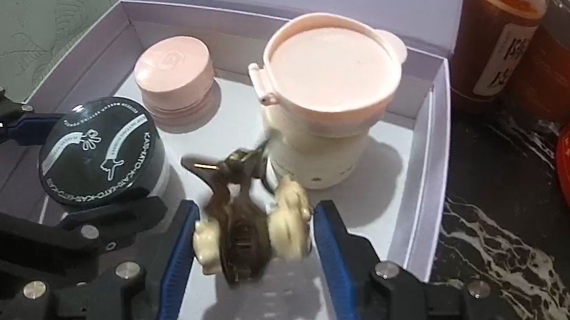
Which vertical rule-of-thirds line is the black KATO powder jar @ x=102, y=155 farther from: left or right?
Right
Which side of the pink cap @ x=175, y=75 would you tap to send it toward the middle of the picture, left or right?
Left
